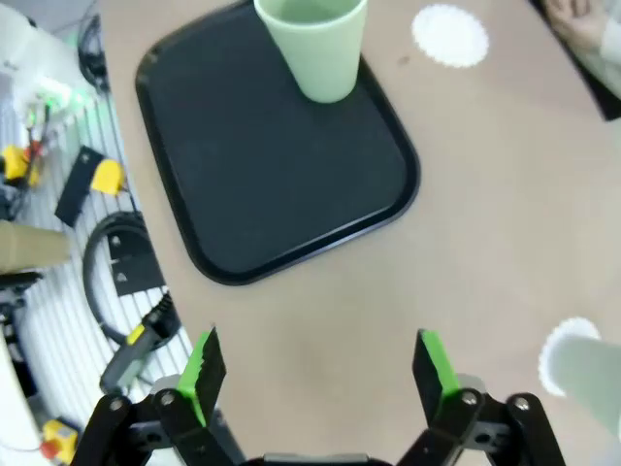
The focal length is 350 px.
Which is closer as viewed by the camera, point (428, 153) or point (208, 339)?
point (208, 339)

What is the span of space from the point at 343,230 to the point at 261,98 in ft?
0.58

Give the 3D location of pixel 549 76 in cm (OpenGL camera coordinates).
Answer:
(30.1, 21.2, -34.1)

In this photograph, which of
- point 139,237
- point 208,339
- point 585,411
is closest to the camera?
point 208,339

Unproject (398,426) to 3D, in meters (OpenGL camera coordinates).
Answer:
(0.094, -0.204, -0.347)

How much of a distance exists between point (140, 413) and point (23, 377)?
0.80m

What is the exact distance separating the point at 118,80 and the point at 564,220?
0.60 meters

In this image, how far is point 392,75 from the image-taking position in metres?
0.36

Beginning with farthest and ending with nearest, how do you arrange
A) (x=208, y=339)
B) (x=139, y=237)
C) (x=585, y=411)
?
(x=139, y=237) → (x=585, y=411) → (x=208, y=339)

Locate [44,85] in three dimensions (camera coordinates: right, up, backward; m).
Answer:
(-0.514, 0.299, -0.480)

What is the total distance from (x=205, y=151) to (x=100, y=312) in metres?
0.38

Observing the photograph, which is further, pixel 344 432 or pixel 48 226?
pixel 48 226

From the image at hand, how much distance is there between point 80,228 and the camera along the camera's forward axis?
0.55 m

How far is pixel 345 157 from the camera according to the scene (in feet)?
1.18

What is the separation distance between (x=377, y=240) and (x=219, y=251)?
167mm

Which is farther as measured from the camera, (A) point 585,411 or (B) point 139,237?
(B) point 139,237

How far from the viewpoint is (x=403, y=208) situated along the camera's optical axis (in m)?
0.34

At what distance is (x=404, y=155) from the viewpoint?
0.35 metres

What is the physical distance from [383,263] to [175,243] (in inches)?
9.03

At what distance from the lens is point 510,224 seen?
342mm

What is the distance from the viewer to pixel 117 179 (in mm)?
528

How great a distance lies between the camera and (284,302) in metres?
0.36

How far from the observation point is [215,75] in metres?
0.38
